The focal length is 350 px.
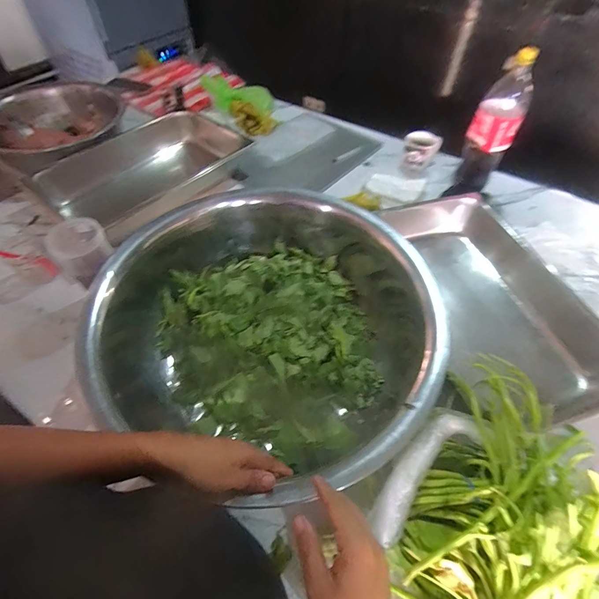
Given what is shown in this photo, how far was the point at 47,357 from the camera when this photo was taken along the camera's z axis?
0.69 meters

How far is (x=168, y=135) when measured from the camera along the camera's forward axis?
44.78 inches

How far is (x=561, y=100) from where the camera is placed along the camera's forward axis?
5.149ft

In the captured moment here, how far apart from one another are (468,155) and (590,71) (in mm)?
1099

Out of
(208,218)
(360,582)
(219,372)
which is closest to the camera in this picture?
(360,582)

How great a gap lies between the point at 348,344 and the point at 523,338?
37.9 centimetres

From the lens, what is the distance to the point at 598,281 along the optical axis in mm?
821

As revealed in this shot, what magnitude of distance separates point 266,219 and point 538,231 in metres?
0.66

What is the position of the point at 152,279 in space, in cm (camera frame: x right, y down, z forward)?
(-28.1, -3.7, 66.6)

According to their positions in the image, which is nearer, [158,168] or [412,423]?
[412,423]

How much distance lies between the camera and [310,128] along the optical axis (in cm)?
122.8

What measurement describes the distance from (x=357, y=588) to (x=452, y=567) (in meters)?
0.16

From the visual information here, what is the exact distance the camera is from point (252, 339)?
0.60m

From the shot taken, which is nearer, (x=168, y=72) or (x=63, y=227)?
(x=63, y=227)

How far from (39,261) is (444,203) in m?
0.93

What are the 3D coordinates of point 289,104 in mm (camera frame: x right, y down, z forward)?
(-41, -772, 1381)

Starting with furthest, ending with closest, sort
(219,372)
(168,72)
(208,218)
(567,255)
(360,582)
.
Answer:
(168,72)
(567,255)
(208,218)
(219,372)
(360,582)

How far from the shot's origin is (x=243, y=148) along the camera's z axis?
98.7 cm

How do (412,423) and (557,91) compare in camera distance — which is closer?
(412,423)

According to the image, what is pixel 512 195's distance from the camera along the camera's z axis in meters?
1.01

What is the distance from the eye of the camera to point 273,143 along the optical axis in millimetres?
1174

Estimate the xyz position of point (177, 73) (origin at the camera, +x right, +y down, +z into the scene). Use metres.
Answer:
(-0.545, -1.008, 1.554)

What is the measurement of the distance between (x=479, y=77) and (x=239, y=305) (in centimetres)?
196.2
